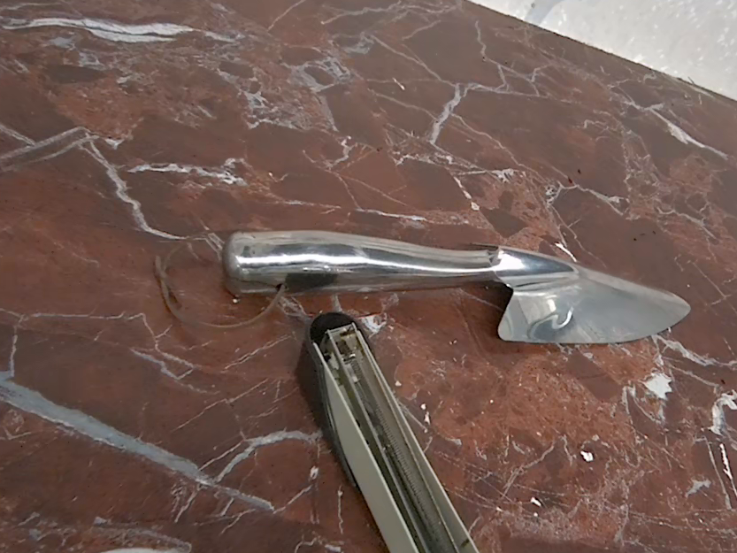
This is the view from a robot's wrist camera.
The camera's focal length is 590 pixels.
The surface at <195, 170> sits 32.3 centimeters from the camera.
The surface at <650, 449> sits 29.9 centimeters from the camera.
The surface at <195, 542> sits 21.5 centimeters from the camera.
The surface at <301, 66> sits 40.7 centimeters from the camera.
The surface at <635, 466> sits 29.0 centimeters from the camera.
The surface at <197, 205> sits 30.9 centimeters from the camera.
